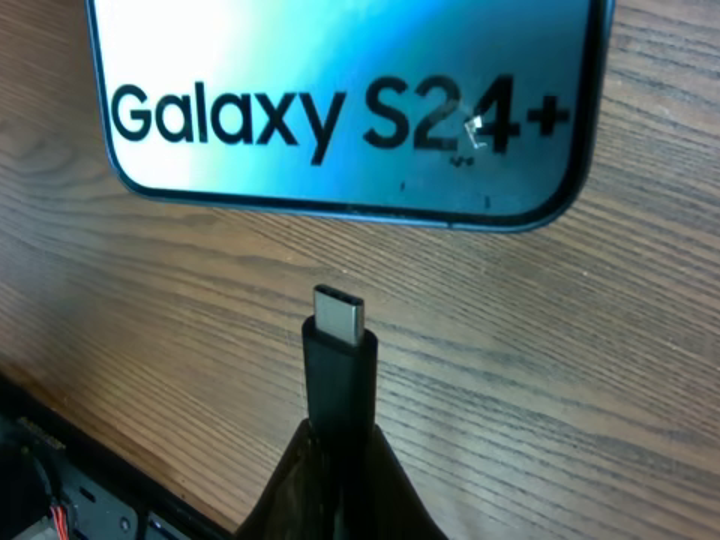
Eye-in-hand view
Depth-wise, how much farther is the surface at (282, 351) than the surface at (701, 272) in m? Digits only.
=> 0.085
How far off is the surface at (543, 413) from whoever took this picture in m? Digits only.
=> 0.229
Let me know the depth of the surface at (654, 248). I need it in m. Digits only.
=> 0.198
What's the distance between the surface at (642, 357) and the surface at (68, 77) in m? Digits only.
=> 0.350
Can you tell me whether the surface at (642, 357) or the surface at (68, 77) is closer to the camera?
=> surface at (642, 357)
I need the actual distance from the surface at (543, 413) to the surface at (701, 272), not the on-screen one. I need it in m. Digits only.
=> 0.090
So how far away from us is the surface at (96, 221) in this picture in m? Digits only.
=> 0.311
